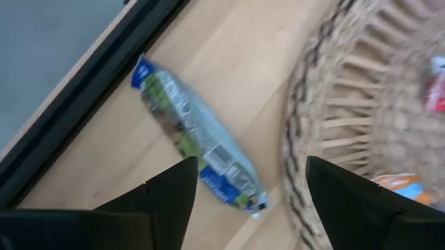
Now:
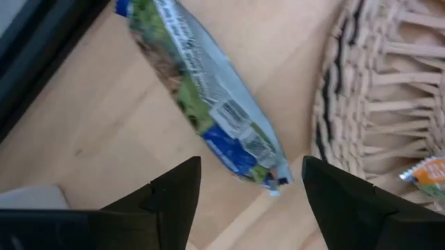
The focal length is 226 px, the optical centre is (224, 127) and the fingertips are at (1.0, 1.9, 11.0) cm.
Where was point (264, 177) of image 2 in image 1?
[246, 203]
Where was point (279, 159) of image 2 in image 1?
[259, 189]
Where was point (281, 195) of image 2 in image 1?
[264, 218]
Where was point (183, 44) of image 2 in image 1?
[182, 109]
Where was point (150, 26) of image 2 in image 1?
[158, 99]
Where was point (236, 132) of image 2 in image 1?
[224, 170]
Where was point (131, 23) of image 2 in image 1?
[144, 96]
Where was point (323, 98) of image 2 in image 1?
[288, 140]
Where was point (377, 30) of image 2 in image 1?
[320, 90]
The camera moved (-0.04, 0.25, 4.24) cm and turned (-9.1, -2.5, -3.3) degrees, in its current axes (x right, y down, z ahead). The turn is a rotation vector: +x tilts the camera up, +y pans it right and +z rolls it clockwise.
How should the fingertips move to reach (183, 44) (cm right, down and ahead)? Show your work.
Same point in image 1: (182, 109)
Lens distortion: small
With the camera's turn undone = (182, 109) rotated by (9.1, 2.5, 3.3) degrees = (193, 70)
Parallax in y = 70 - 44 = 26 px
Pixels from centre = 70 - 127 = -57 px
Depth = (focal length * move down - pixels from centre * move ahead) / parallax = (226 * 0.25 - (-57) * 4.24) / 26 = (56.5 - (-241.68)) / 26 = 298.18 / 26 = 11.5 cm
Right of the camera = (x - centre x) * depth / focal length = (183 - 224) * 11.5 / 226 = -2.1 cm
Down from the camera = (y - centre y) * depth / focal length = (44 - 127) * 11.5 / 226 = -4.2 cm
From the fingertips = (right, down, depth) - fingertips = (-2.1, -4.2, 11.5) - (1.0, 1.9, 11.0) = (-3.1, -6.1, 0.5) cm
If I closed now, would that point be between the fingertips? no
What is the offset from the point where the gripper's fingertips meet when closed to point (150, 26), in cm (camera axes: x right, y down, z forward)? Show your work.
Same point in image 1: (158, 99)
Lens distortion: small
With the camera's turn undone = (158, 99) rotated by (9.1, 2.5, 3.3) degrees = (169, 58)
Parallax in y = 58 - 26 = 32 px
Pixels from centre = 58 - 127 = -69 px
Depth = (focal length * move down - pixels from centre * move ahead) / parallax = (226 * 0.25 - (-69) * 4.24) / 32 = (56.5 - (-292.56)) / 32 = 349.06 / 32 = 10.9 cm
Right of the camera = (x - centre x) * depth / focal length = (150 - 224) * 10.9 / 226 = -3.6 cm
Down from the camera = (y - centre y) * depth / focal length = (26 - 127) * 10.9 / 226 = -4.9 cm
From the fingertips = (right, down, depth) - fingertips = (-3.6, -4.9, 10.9) - (1.0, 1.9, 11.0) = (-4.6, -6.8, -0.1) cm
If I closed now, would that point be between the fingertips? no
